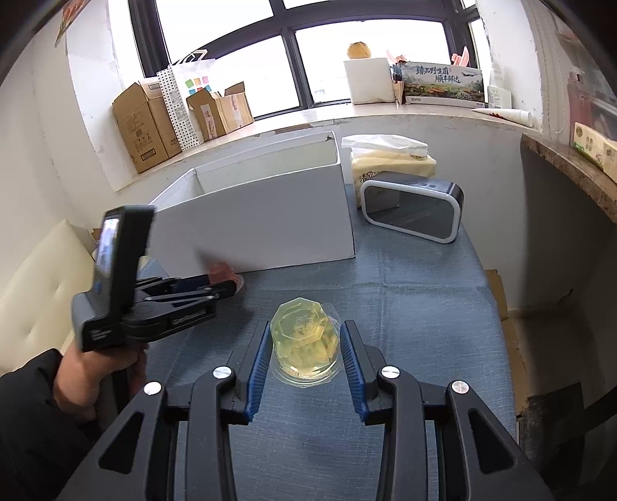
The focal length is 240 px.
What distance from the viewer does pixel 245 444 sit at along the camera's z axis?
0.148 meters

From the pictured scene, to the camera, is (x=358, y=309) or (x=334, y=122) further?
(x=334, y=122)

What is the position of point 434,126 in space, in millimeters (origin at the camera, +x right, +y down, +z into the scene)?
(280, -300, 388)

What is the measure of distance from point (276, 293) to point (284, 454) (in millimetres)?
174

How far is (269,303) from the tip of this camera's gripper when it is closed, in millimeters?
138

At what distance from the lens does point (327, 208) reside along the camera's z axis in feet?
0.796

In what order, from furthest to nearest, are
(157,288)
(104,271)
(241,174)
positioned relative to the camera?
(241,174) → (157,288) → (104,271)

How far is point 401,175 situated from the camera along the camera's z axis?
0.928 ft

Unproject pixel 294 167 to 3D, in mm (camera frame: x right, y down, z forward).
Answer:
(-18, -179, 405)

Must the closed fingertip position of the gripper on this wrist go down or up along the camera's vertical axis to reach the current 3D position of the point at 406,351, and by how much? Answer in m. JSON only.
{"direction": "down", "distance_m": 0.037}

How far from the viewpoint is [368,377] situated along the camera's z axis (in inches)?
2.84

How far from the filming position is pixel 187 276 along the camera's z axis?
1.074 ft

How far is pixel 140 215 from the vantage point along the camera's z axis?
0.458 ft

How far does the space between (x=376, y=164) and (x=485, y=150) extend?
334 mm

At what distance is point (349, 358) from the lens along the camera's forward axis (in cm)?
8.9

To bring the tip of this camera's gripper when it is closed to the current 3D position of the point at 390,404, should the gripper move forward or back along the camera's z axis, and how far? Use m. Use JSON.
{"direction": "back", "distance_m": 0.066}

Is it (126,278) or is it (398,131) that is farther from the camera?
(398,131)

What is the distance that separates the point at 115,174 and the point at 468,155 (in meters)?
1.224

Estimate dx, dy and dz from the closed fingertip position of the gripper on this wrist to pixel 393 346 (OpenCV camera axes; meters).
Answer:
(0.077, 0.033, 0.058)

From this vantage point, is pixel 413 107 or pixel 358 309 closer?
pixel 358 309

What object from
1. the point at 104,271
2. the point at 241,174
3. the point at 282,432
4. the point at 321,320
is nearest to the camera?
the point at 321,320

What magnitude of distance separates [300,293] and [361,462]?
0.602 feet

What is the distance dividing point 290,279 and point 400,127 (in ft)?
1.329

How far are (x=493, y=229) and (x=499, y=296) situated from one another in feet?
0.686

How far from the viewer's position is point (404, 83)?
533 millimetres

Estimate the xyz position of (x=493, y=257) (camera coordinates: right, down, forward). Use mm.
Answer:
(575, -28, 551)

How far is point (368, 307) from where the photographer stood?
0.226 m
